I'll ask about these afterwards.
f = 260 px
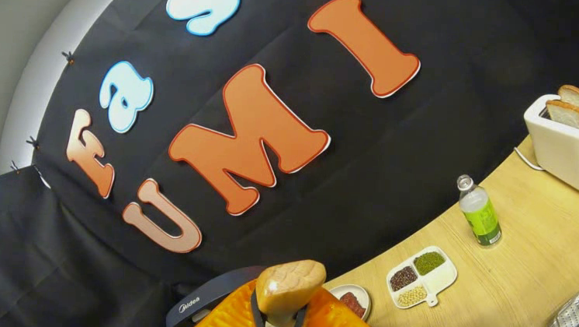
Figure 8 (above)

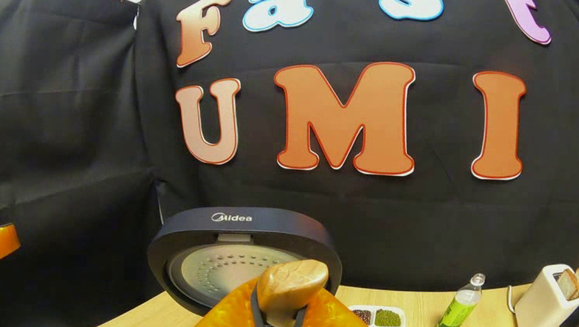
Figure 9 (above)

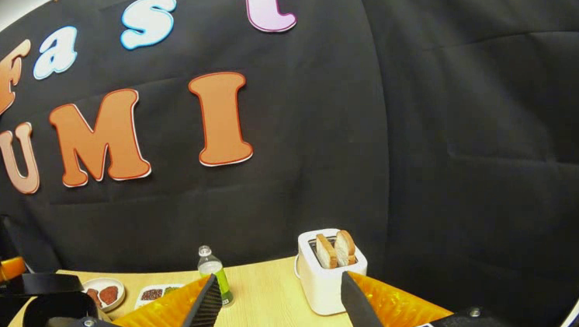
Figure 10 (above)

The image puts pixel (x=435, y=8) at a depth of 0.541 metres.
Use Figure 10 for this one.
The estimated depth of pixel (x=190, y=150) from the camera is 0.723 metres.
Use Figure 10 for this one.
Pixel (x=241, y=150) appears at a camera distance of 0.764 metres.
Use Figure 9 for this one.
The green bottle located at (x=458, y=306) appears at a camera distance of 0.335 metres.
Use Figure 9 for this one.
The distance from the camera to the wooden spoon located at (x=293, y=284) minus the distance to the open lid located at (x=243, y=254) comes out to -0.152 metres.
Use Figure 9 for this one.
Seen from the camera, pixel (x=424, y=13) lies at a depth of 0.492 metres.
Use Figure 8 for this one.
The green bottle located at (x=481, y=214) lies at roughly 0.375 metres from the camera.
